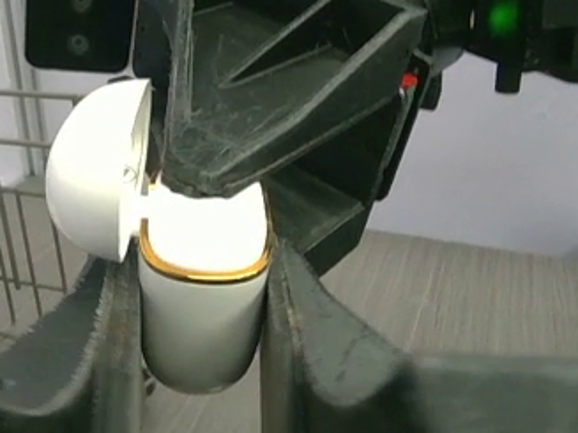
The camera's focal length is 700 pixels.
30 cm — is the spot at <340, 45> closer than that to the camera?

yes

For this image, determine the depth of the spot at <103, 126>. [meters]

The spot at <103, 126> sits about 0.110 m away.

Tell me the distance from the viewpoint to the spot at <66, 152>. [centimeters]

I'd say 10.5 cm.

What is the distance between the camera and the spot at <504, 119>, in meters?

Roughly 0.740 m.

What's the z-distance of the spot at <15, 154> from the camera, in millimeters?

Somewhere near 922 mm.

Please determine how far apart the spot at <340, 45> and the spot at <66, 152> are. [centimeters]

Somewhere around 9.8 cm.

